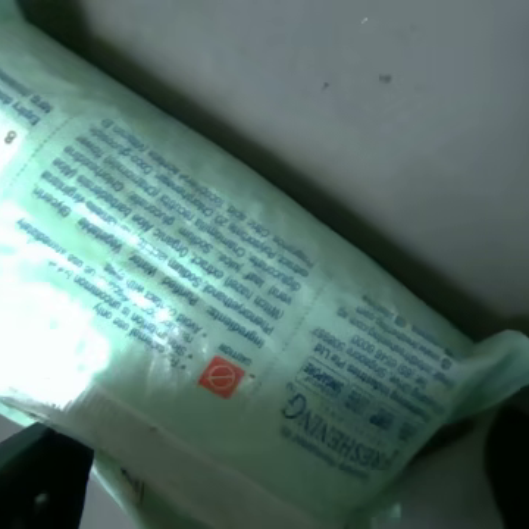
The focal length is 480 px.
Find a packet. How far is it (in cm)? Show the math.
Position in the image: (113, 294)
Edge pixels: (83, 440), (256, 175)
Span in pixels = sqrt((256 - 83)**2 + (440 - 175)**2) = 316 px
Real span ~ 5.3 cm
Distance = focal length * real span / span in pixels = 480 * 5.3 / 316 = 8.1 cm
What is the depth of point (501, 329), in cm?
9.0
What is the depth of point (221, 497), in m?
0.079
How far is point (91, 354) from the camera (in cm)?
7.6
